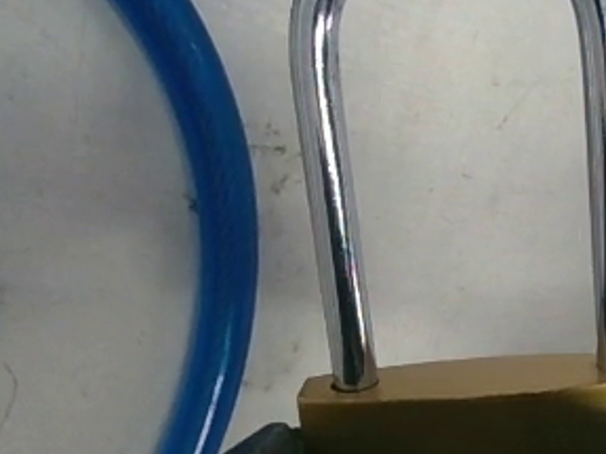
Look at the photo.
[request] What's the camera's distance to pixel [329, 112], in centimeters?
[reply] About 13.4 centimeters.
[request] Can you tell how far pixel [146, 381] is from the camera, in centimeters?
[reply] Pixel [146, 381] sits about 21.7 centimeters away.
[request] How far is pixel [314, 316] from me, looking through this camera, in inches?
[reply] 9.3 inches.
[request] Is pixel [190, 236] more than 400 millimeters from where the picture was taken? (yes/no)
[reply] No.
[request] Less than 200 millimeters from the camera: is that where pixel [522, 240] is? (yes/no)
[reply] No.
